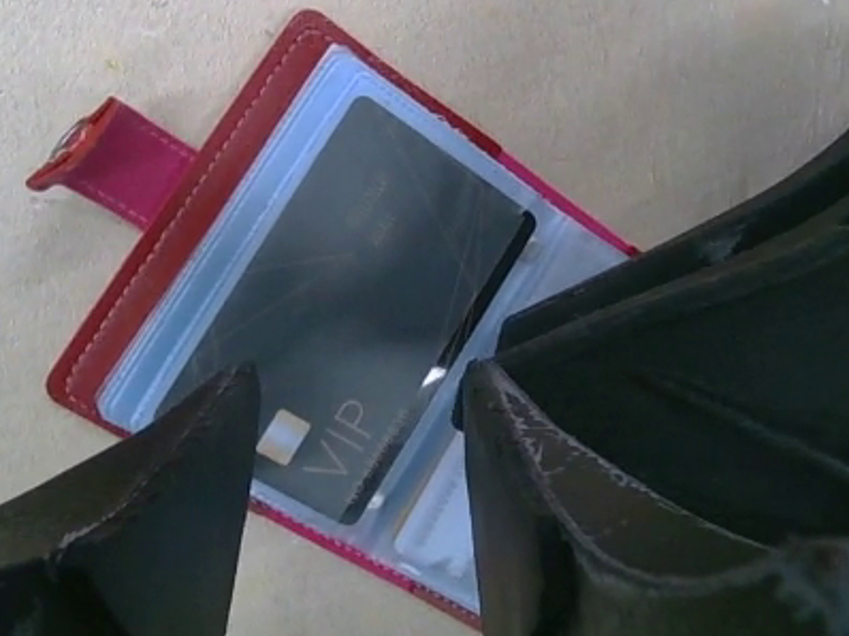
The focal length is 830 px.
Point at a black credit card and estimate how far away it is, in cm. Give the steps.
Pixel: (374, 276)
Opposite edges: (257, 252), (442, 368)
Apparent span = √((442 − 257)² + (368 − 252)²) = 218 px
Physical span ≈ 5.1 cm
Distance from the camera = focal length × physical span ÷ apparent span = 830 × 5.1 ÷ 218 = 19.4 cm
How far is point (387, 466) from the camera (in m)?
0.19
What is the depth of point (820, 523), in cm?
13.4
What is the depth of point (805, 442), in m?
0.13
